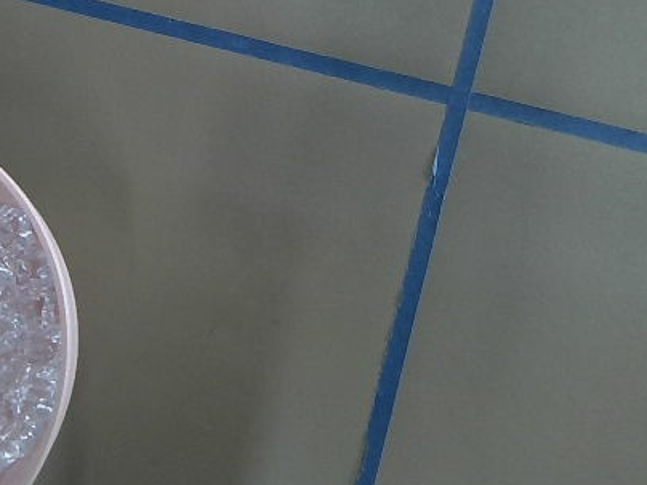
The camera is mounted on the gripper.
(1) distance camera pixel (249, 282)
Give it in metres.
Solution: Roughly 0.386 metres from the viewpoint.
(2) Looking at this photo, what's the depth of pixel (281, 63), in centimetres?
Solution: I'd estimate 39.5 centimetres.
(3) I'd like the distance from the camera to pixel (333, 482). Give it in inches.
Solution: Depth: 15.0 inches.
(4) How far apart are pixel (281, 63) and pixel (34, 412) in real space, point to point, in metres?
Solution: I'd say 0.216 metres.
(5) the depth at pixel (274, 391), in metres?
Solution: About 0.383 metres.
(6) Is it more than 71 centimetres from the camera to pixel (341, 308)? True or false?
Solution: false
